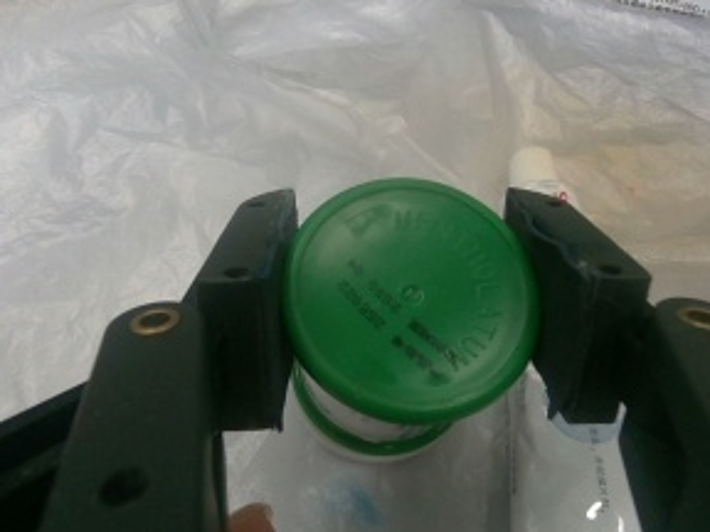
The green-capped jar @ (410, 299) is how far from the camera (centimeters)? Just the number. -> 7.6
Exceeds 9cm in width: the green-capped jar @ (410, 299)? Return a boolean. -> false
